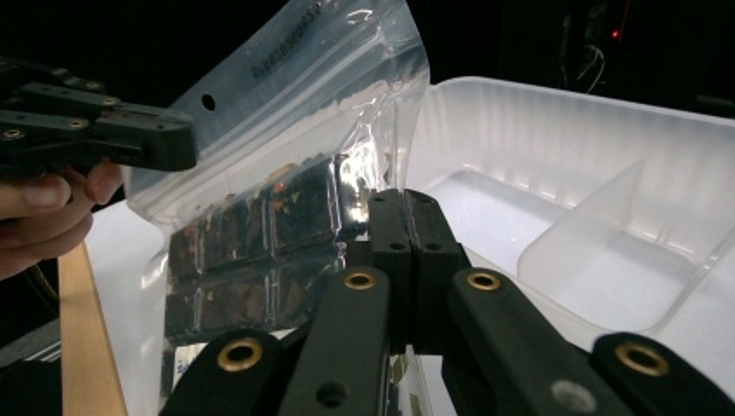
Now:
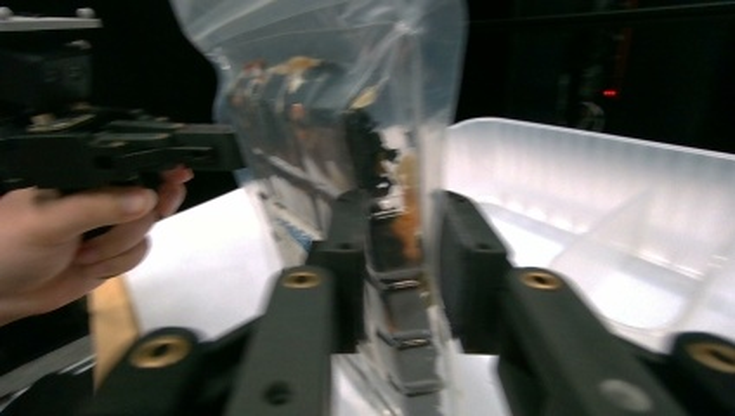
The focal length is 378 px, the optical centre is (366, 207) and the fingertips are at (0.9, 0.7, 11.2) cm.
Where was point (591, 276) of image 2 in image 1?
[578, 256]
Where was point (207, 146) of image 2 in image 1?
[136, 144]
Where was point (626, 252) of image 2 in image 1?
[615, 228]
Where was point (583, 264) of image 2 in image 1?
[569, 242]
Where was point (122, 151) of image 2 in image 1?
[22, 144]
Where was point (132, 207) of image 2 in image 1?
[43, 200]
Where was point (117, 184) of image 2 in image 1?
[20, 175]
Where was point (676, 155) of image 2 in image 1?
[674, 120]
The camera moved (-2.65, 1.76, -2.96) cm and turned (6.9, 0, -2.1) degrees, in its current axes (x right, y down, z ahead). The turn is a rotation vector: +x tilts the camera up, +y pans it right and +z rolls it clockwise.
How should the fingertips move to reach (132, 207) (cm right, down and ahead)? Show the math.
In image 1: (43, 200)
Lens distortion: small
Corrected for the turn = (43, 200) rotated by (-6.9, 0, 2.1) degrees = (42, 234)
Disparity in x = 42 − 132 = -90 px
Pixels from centre = 42 − 366 = -324 px
Depth = (focal length × move right − pixels from centre × move ahead) ÷ disparity = (378 × (-2.65) − (-324) × (-2.96)) ÷ (-90) = (-1001.7 − 959.04) ÷ (-90) = -1960.74 ÷ (-90) = 21.8 cm
Right of the camera = (x − centre x) × depth ÷ focal length = (132 − 366) × 21.8 ÷ 378 = -13.5 cm
Down from the camera = (y − centre y) × depth ÷ focal length = (207 − 207) × 21.8 ÷ 378 = 0.0 cm
Offset = (right, down, depth) − fingertips = (-13.5, 0.0, 21.8) − (0.9, 0.7, 11.2) = (-14.4, -0.7, 10.6) cm
If I closed now, would that point be between the fingertips? no
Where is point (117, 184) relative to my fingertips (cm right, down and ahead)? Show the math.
In image 1: (20, 175)
Lens distortion: small
Corrected for the turn = (20, 175) rotated by (-6.9, 0, 2.1) degrees = (22, 208)
Disparity in x = 22 − 117 = -95 px
Pixels from centre = 22 − 366 = -344 px
Depth = (focal length × move right − pixels from centre × move ahead) ÷ disparity = (378 × (-2.65) − (-344) × (-2.96)) ÷ (-95) = (-1001.7 − 1018.24) ÷ (-95) = -2019.94 ÷ (-95) = 21.3 cm
Right of the camera ≈ -14.2 cm
Down from the camera ≈ -1.3 cm
Offset = (right, down, depth) − fingertips = (-14.2, -1.3, 21.3) − (0.9, 0.7, 11.2) = (-15.1, -2.0, 10.1) cm
If I closed now, would that point be between the fingertips? no
